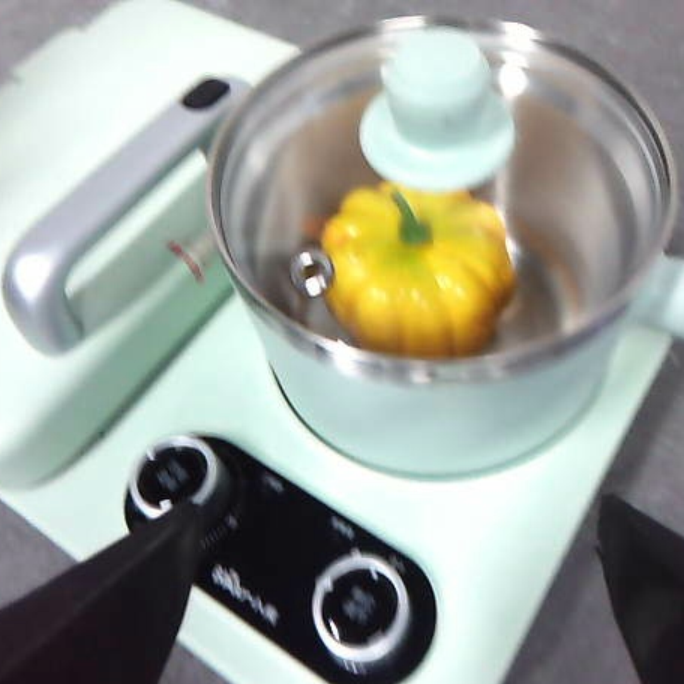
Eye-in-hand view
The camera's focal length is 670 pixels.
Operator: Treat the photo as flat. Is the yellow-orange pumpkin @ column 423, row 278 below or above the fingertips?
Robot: above
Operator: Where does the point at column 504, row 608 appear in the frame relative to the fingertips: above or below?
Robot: below
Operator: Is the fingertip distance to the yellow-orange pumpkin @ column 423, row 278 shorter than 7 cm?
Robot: no
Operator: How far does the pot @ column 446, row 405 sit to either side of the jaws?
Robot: 1.5 cm right
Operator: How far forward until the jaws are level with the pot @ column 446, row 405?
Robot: 8.9 cm
